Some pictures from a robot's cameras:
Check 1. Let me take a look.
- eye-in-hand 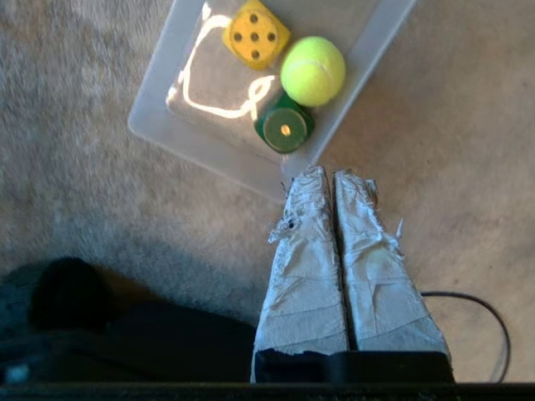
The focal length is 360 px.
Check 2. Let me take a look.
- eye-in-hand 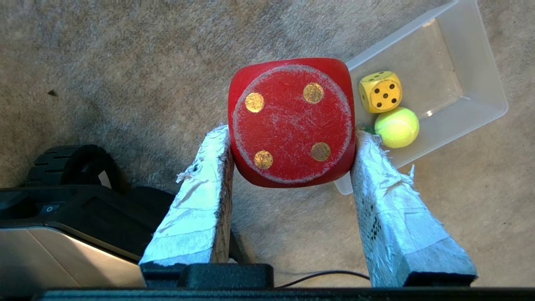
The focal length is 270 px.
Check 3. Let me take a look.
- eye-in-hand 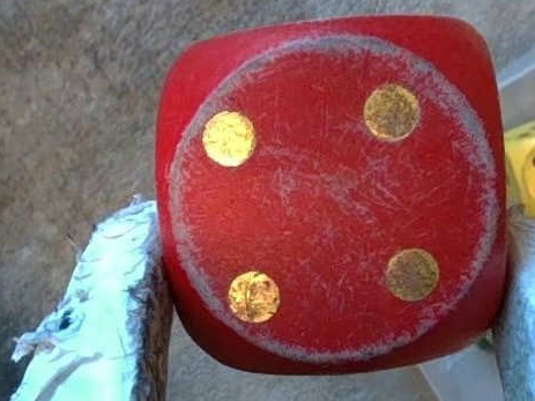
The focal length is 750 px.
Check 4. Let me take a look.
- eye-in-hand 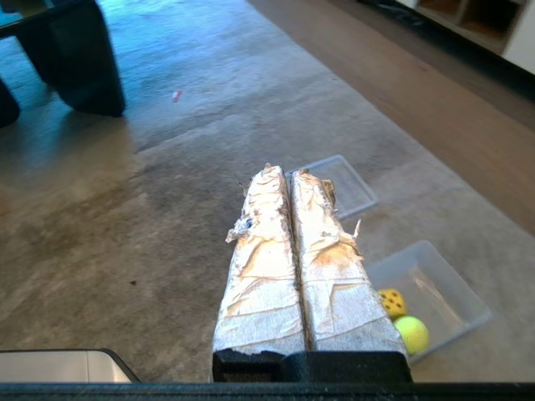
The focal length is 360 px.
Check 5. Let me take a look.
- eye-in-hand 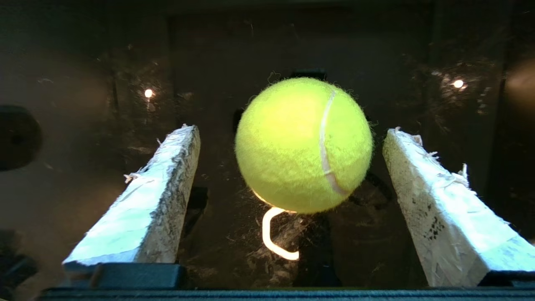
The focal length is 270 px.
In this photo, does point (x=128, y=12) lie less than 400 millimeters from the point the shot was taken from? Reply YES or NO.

YES

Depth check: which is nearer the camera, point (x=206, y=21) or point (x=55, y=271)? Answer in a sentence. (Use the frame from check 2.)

Pretty sure it's point (x=55, y=271).

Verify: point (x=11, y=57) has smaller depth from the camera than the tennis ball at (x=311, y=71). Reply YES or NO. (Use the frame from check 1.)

NO

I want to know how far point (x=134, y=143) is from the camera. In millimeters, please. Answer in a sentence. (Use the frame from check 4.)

I'd say 1066 millimeters.

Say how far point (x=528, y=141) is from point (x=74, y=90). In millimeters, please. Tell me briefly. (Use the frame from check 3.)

Estimated: 284 millimeters.

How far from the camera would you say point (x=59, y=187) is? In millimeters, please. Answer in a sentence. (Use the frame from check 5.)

It's 196 millimeters away.

